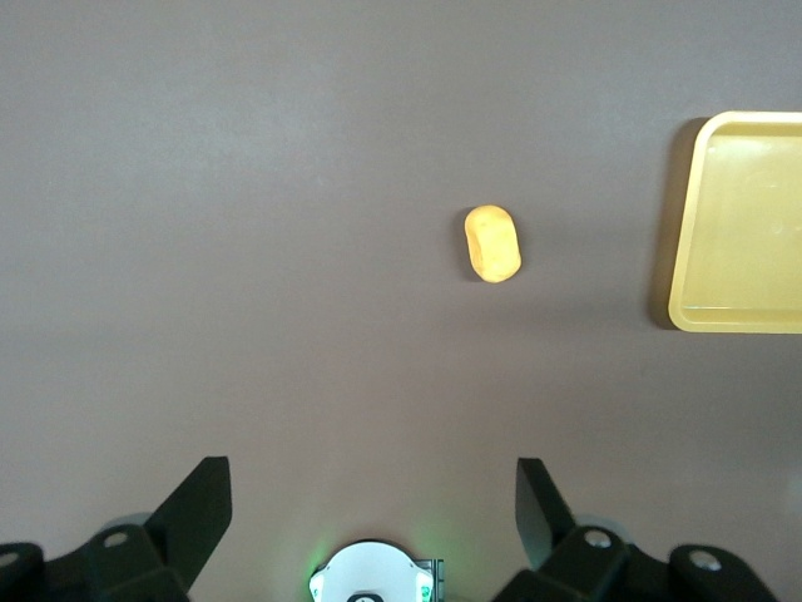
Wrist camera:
How broad is the potato?
60 millimetres

Report the longest visible dimension of the potato.
92 millimetres

Say how far the potato near x=495, y=245 is from the tray near x=733, y=314.
338 millimetres

